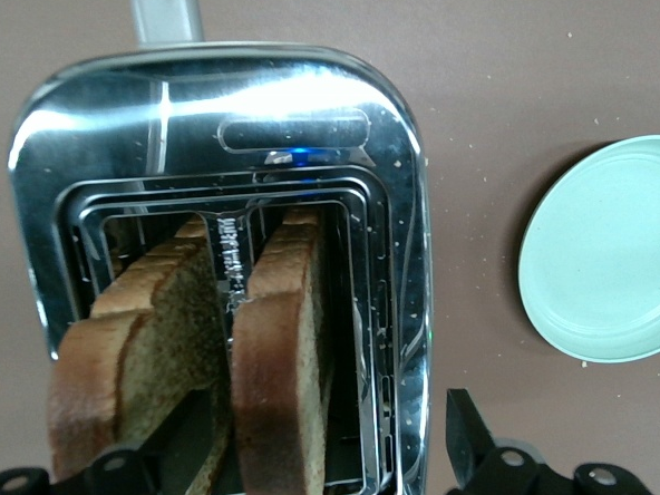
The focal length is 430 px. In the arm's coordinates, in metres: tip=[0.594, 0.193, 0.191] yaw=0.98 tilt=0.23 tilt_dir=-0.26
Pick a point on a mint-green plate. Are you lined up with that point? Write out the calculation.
Mint-green plate: pixel (614, 255)
Spot straight below the gripper: (328, 371)
Error right in the picture: about 0.251 m
Error up in the picture: about -0.023 m, ignoring height (the point only appears above the landing spot because of the viewpoint)
Picture right, in the arm's axes = (cos(yaw), sin(yaw)) = (cos(0.98), sin(0.98)) = (0.557, 0.830)
Picture up, in the arm's axes = (-sin(yaw), cos(yaw)) = (-0.830, 0.557)
Move = error right * picture right + error up * picture up = 0.251 * (0.557, 0.830) + (-0.023) * (-0.830, 0.557) = (0.159, 0.196) m
Goal = tip + move = (0.594, 0.193) + (0.159, 0.196) = (0.753, 0.389) m
Distance to move = sqrt(0.159^2 + 0.196^2) = 0.252 m
Lined up (within 0.02 m)? 0.252 >= 0.02, so no
